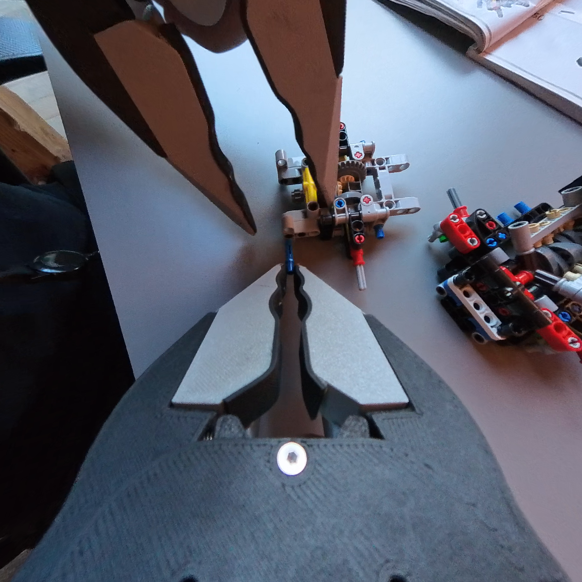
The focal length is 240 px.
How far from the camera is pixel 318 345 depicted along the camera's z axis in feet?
0.268

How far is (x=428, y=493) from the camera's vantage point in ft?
0.148

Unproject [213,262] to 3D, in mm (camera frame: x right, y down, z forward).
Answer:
(-53, -20, 166)

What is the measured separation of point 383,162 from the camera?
0.526ft

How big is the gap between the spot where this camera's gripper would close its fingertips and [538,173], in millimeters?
190

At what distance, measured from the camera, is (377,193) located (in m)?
0.161

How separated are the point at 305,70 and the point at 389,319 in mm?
129

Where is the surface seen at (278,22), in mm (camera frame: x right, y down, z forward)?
(-4, -93, 84)

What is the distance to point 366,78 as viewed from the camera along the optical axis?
0.207 meters

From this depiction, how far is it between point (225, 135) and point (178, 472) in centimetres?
22.3

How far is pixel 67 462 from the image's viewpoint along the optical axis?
0.216 m

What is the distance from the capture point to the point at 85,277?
0.212 meters

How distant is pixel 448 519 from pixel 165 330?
156 mm

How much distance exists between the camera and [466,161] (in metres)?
0.179

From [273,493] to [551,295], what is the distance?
0.165m

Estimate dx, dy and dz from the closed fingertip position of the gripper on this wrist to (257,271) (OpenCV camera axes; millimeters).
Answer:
(-22, 1, 10)

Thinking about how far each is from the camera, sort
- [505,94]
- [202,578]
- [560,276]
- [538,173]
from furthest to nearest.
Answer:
[505,94] → [538,173] → [560,276] → [202,578]

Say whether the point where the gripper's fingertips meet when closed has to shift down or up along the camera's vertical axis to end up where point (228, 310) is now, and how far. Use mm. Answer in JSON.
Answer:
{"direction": "down", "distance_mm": 22}

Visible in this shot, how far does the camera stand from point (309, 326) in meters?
0.090

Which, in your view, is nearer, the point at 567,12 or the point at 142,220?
the point at 142,220

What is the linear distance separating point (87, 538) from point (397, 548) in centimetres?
5.0

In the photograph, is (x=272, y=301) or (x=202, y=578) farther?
(x=272, y=301)

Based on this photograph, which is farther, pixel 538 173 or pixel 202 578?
pixel 538 173

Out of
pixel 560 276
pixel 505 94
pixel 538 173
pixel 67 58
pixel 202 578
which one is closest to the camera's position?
pixel 202 578

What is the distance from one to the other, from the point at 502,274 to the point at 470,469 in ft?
0.340

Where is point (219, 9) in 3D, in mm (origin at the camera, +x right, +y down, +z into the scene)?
(-29, -115, 100)

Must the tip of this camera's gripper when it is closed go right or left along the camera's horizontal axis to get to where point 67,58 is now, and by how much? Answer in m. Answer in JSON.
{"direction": "left", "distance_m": 0.077}
